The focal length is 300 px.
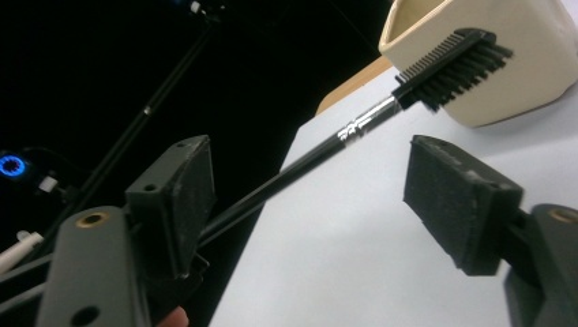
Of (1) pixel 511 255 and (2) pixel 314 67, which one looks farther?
(2) pixel 314 67

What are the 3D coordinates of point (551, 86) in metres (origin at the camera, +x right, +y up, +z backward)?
(0.168, 0.049, -0.188)

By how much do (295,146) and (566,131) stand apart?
0.447 meters

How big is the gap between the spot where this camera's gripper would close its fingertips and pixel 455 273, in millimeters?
147

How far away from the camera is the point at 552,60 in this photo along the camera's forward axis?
0.181 meters

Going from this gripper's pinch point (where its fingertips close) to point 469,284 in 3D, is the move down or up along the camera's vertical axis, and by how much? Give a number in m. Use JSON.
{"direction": "down", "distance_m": 0.069}

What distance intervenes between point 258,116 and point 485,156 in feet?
3.921

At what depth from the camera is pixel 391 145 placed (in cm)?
33.4

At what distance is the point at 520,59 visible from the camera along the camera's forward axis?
180 mm

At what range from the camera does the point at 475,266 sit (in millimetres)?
74

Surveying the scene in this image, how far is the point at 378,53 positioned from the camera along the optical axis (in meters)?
1.352

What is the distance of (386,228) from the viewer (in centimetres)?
27.0

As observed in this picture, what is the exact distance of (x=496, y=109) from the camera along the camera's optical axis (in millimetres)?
215

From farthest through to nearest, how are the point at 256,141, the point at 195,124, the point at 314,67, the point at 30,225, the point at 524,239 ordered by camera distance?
the point at 314,67 → the point at 256,141 → the point at 195,124 → the point at 30,225 → the point at 524,239

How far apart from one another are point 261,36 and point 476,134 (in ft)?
4.250

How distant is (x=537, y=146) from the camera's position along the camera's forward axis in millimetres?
195

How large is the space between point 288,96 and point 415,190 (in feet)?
4.637

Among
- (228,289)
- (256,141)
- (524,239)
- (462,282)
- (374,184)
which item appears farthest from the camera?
(256,141)

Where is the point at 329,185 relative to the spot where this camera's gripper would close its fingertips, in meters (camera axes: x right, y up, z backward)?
(0.046, -0.024, -0.289)

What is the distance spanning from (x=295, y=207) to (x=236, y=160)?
2.771ft

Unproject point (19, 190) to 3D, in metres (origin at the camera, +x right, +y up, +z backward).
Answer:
(-0.833, -0.083, -0.912)

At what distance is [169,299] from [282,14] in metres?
1.446

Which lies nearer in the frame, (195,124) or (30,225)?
(30,225)

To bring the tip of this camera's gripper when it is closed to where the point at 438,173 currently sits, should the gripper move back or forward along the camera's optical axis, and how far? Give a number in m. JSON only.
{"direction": "back", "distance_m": 0.028}

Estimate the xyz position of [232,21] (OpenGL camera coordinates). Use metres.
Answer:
(-0.253, 0.643, -1.334)

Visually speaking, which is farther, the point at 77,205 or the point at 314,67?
the point at 314,67

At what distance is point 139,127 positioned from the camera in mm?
1059
